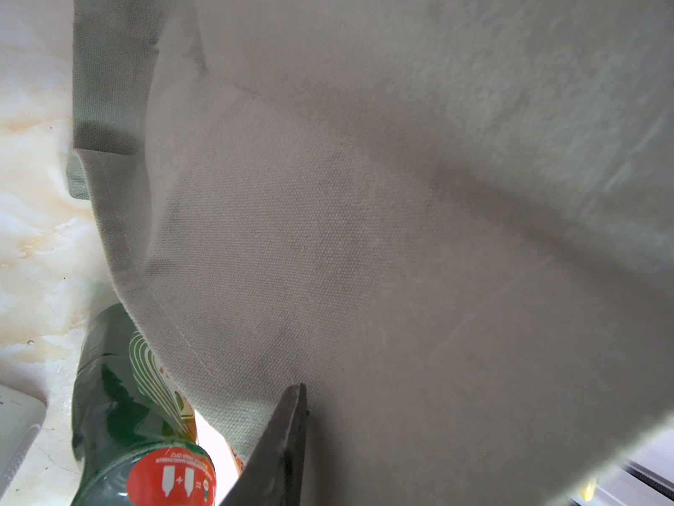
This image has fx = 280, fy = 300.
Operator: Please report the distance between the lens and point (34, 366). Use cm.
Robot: 19.8
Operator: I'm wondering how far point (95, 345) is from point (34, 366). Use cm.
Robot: 9.4
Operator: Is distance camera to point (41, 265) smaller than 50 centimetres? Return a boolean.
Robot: True
